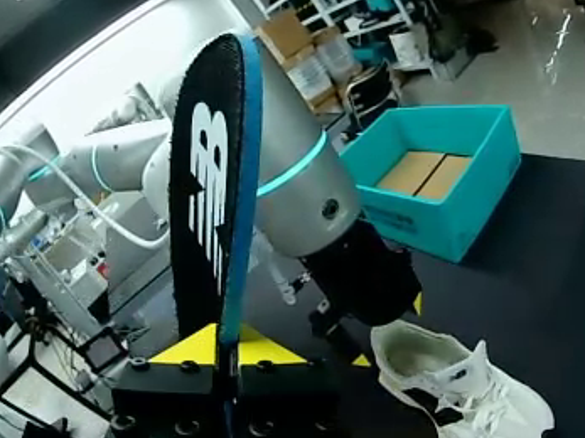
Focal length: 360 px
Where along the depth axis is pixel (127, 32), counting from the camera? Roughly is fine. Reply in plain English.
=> 3.9 m.
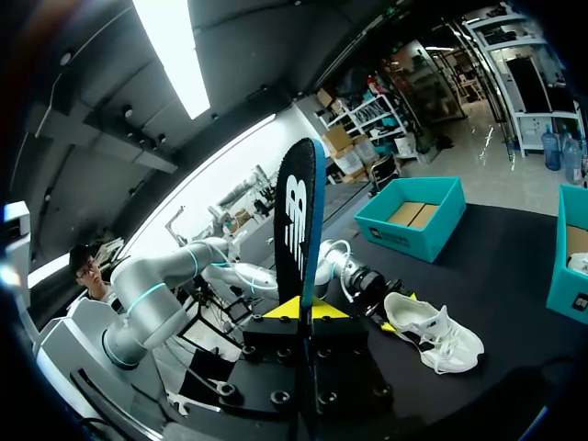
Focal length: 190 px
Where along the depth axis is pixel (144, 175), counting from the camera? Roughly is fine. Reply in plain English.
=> 3.4 m.
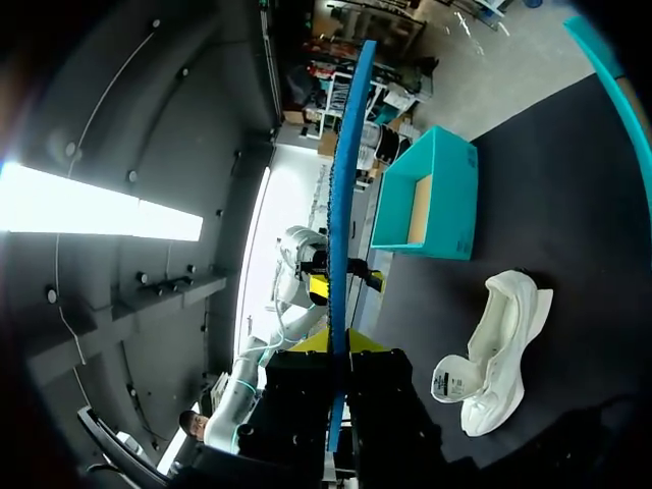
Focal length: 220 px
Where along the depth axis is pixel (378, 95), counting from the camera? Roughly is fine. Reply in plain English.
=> 2.7 m.
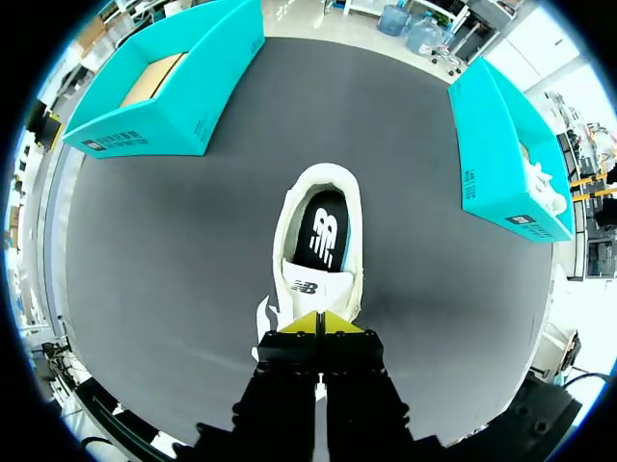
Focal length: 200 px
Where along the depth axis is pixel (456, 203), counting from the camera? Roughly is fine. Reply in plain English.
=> 0.3 m.
